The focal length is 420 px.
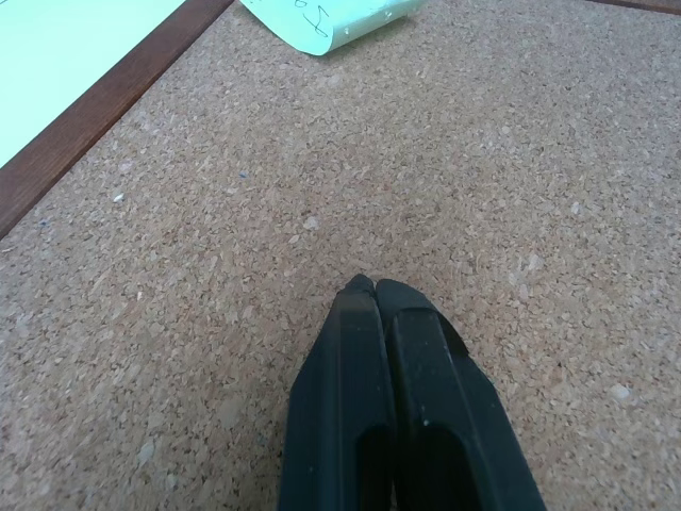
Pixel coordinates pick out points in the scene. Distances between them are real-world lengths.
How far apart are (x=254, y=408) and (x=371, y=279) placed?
41 mm

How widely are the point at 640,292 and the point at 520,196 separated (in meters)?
0.039

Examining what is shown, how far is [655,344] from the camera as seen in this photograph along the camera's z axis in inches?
3.89

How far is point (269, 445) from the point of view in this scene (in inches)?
3.45

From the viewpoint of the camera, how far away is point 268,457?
0.086 meters

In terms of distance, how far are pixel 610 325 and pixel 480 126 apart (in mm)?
73

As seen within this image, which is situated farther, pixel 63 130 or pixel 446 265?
pixel 63 130

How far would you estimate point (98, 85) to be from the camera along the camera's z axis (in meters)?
0.149

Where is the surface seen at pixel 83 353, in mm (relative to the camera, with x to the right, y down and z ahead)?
(-60, 22, 98)

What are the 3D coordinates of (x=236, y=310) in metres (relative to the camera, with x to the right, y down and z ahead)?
(-0.026, 0.012, 0.103)

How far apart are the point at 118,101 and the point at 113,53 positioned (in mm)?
35

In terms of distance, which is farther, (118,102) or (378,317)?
(118,102)

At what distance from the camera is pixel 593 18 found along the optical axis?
175 mm

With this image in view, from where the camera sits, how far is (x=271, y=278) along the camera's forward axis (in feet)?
0.354

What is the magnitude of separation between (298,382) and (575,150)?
117mm

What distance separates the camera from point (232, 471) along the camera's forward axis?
85 mm

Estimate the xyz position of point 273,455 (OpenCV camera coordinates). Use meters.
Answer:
(-0.014, 0.040, 0.087)

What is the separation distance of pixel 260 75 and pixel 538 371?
0.435 ft

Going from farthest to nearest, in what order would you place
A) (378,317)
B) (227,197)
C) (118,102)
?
(118,102)
(227,197)
(378,317)

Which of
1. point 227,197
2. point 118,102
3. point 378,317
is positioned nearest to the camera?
point 378,317

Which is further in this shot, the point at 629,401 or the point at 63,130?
the point at 63,130

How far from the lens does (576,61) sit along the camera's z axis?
159mm

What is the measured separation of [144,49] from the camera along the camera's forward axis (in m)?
0.161
